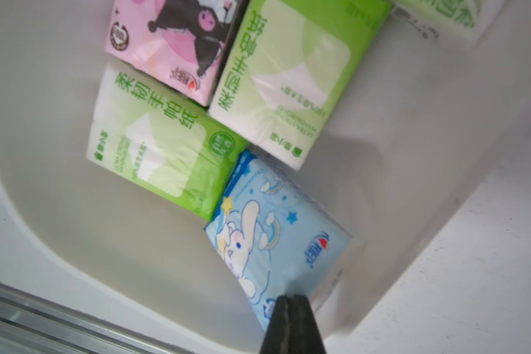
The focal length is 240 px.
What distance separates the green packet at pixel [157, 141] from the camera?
Depth: 12.0 cm.

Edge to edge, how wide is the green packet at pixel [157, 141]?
I'd say 5.1 cm.

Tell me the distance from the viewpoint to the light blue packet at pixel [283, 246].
Close to 10.1 cm.

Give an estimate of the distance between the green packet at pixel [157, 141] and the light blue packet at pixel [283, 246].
Somewhere around 8.1 cm.

